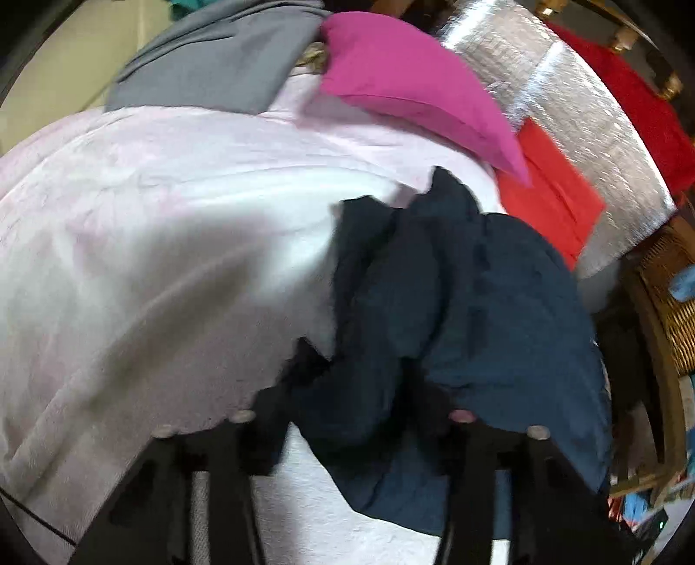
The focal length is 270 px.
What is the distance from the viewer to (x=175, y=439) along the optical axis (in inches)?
2.45

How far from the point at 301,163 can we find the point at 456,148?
28.9cm

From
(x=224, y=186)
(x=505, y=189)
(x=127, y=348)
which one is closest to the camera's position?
(x=127, y=348)

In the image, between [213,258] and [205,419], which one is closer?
[205,419]

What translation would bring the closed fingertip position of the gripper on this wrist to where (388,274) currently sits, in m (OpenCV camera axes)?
(0.021, -0.047, 0.002)

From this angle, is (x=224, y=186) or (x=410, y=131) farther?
(x=410, y=131)

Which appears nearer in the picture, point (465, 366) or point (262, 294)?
point (465, 366)

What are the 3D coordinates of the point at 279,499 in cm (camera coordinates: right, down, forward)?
(-3.4, 10.2, 10.2)

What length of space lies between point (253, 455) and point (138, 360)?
88 mm

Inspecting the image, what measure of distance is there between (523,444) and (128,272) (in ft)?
0.67

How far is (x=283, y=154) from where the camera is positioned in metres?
0.25

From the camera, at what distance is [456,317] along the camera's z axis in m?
0.13

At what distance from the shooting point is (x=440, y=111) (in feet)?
0.91

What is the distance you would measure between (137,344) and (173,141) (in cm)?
21.0

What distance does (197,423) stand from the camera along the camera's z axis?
0.338 ft

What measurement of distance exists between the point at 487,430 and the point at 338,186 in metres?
0.24

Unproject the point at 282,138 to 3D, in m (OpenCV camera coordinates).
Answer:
(-0.078, -0.190, 0.270)

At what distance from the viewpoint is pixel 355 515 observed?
0.11 m

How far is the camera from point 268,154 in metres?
0.23

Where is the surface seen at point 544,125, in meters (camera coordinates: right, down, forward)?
(0.622, -0.541, 0.527)

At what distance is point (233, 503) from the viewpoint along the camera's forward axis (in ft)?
0.14

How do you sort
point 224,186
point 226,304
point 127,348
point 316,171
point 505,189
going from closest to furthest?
point 127,348, point 226,304, point 224,186, point 316,171, point 505,189

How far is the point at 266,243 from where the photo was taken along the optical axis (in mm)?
172

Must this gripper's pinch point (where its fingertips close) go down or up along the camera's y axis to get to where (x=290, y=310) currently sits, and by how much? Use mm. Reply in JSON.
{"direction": "up", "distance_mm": 27}

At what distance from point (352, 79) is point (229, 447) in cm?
34.1

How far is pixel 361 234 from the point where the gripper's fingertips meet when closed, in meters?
0.09

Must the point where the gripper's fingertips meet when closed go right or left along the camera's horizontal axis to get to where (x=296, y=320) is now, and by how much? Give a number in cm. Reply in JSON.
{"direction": "left", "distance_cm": 3.0}
